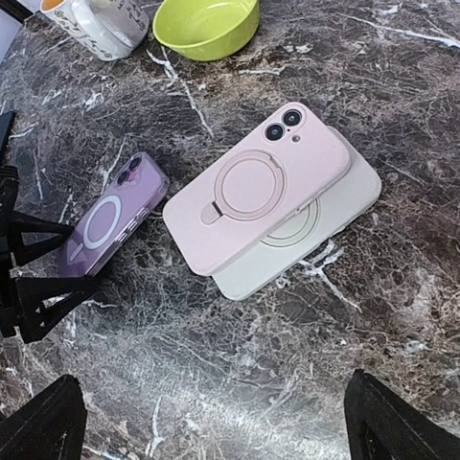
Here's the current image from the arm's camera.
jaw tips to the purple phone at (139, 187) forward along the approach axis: 21 cm.
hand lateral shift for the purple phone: Left 7 cm.
